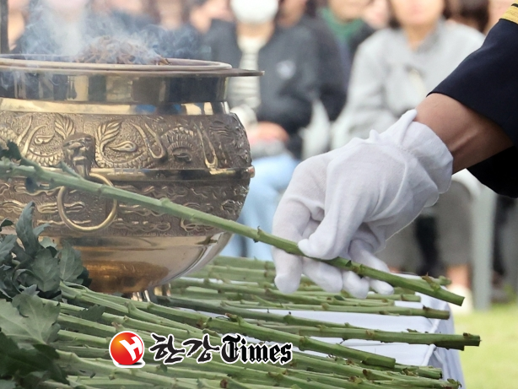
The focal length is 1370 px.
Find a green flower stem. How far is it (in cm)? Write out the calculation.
Pixel: (223, 224)
Edge pixels: (0, 160), (462, 299)
Size in pixels = √((462 - 0)² + (299 - 160)²) = 482 px
Real size ≈ 44.3 cm
Distance = focal length × real size / size in pixels = 1370 × 44.3 / 482 = 125.9 cm
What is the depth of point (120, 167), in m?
1.38
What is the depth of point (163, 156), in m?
1.40
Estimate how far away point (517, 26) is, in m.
1.35
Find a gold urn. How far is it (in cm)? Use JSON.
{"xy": [120, 153], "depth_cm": 138.8}
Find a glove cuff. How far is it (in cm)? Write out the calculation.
Pixel: (423, 148)
Edge pixels: (398, 121), (451, 180)
Size in pixels = √((451 - 398)² + (180 - 121)²) = 79 px
Real size ≈ 7.8 cm
Distance = focal length × real size / size in pixels = 1370 × 7.8 / 79 = 135.3 cm
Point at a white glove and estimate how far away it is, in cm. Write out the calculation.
Pixel: (358, 203)
Edge pixels: (276, 281), (434, 134)
Size in pixels = √((434 - 276)² + (281 - 134)²) = 216 px
Real size ≈ 20.9 cm
Distance = focal length × real size / size in pixels = 1370 × 20.9 / 216 = 132.6 cm
